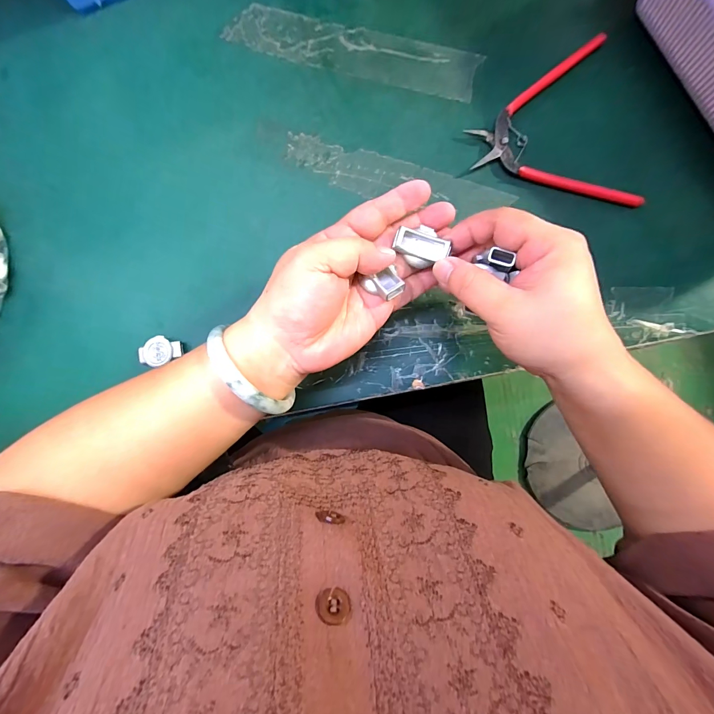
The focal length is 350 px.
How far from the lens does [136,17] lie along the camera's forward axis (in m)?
0.326

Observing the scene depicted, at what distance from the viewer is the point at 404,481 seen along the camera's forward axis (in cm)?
19.5

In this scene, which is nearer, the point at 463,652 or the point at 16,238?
the point at 463,652

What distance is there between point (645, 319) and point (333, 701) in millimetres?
331

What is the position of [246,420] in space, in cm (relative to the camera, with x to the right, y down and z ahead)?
(-7.2, 4.1, 22.6)

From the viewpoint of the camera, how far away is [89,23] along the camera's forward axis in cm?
32.9

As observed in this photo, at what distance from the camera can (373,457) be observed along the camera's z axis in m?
0.220

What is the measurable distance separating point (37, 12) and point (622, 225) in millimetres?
560

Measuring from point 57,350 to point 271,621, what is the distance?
0.330 meters

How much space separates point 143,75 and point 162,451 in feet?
1.153

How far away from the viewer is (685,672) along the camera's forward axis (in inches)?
5.49

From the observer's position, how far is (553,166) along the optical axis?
0.993 feet

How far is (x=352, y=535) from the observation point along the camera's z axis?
0.536 feet

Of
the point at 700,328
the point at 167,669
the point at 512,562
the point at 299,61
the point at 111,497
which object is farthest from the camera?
the point at 299,61

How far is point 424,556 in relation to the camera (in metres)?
0.159

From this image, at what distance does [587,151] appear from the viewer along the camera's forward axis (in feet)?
0.986

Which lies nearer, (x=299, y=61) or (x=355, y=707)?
(x=355, y=707)

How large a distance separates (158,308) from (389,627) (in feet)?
0.986

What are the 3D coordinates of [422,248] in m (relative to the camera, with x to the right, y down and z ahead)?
(0.042, -0.069, 0.221)

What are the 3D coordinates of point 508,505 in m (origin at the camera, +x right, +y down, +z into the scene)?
(0.082, 0.081, 0.189)

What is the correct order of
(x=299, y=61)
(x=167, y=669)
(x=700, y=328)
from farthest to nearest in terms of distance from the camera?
(x=299, y=61) → (x=700, y=328) → (x=167, y=669)

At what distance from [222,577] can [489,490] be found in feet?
0.463
